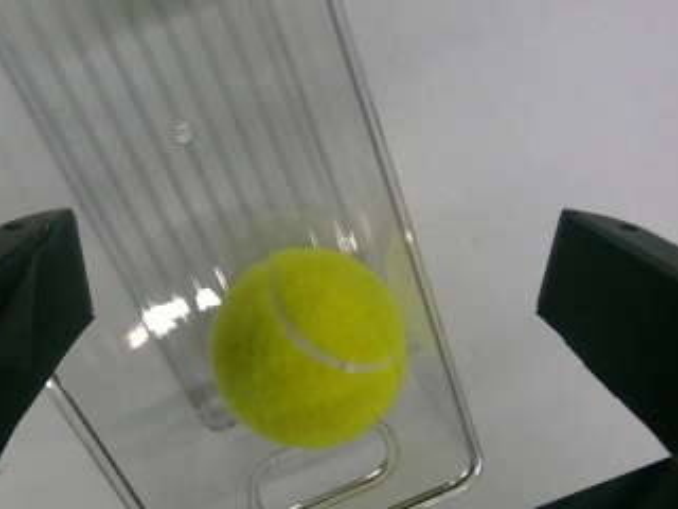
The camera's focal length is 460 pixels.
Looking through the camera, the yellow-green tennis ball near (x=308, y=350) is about 5in away.
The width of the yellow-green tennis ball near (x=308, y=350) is 2in.
